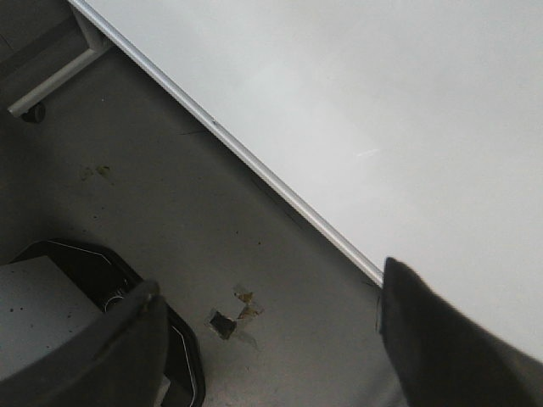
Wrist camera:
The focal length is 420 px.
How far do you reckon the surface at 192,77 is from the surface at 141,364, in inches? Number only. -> 17.0
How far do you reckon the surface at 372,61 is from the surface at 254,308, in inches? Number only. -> 32.9
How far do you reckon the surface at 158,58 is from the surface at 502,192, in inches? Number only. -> 15.5
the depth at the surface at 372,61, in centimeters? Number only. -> 36.7
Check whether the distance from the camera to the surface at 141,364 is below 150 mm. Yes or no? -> yes
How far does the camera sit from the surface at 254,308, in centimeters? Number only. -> 108.3
